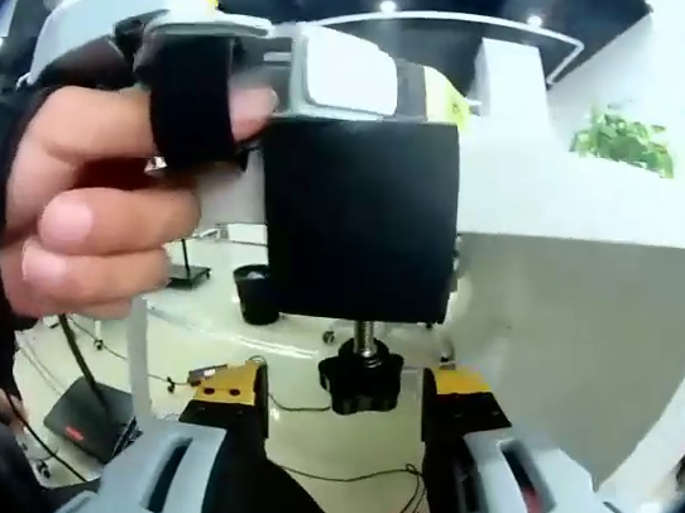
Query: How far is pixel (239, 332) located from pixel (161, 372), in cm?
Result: Best guess: 48 centimetres.
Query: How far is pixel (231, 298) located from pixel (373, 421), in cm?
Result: Best guess: 124 centimetres.
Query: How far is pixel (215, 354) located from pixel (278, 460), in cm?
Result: Best guess: 63 centimetres.
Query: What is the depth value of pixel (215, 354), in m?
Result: Its depth is about 1.07 metres.
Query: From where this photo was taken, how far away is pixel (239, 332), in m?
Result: Looks like 1.27 metres.
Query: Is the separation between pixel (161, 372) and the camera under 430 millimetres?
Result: no
